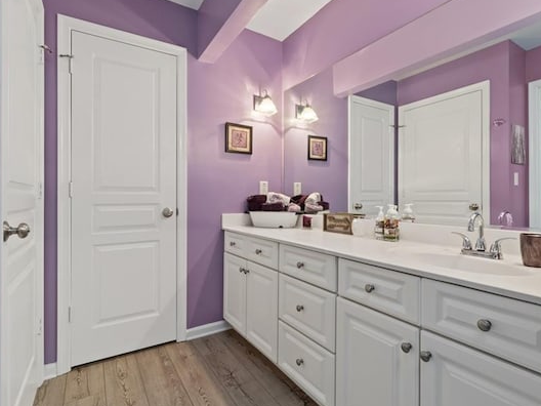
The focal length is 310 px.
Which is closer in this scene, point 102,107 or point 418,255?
point 418,255

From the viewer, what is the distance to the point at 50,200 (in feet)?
6.06

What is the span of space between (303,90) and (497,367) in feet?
7.13

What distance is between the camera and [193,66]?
90.5 inches

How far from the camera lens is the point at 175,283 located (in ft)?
7.29

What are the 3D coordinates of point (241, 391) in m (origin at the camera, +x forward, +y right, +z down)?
(1.65, -0.15, 1.00)

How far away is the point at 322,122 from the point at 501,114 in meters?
1.20

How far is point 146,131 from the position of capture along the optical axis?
83.3 inches

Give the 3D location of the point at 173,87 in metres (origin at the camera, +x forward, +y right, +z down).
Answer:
(2.22, -0.68, -0.81)

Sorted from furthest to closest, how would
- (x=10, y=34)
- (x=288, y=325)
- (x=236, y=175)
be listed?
(x=236, y=175), (x=288, y=325), (x=10, y=34)

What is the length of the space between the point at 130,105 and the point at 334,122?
1.37m

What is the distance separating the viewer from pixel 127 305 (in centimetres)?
207

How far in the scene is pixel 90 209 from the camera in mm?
1960

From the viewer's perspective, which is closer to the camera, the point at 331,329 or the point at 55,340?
the point at 331,329

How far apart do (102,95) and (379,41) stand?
5.62 feet

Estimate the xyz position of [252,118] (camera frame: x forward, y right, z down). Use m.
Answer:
(2.54, -0.14, -0.69)

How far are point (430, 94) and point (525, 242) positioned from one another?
33.3 inches

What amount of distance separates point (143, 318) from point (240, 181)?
118cm

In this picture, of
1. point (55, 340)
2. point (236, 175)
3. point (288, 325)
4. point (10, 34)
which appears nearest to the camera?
point (10, 34)

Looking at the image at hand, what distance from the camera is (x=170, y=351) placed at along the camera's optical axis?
2.10 m

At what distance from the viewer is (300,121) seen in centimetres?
248

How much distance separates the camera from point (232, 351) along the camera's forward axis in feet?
6.82

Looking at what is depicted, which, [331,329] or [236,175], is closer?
[331,329]
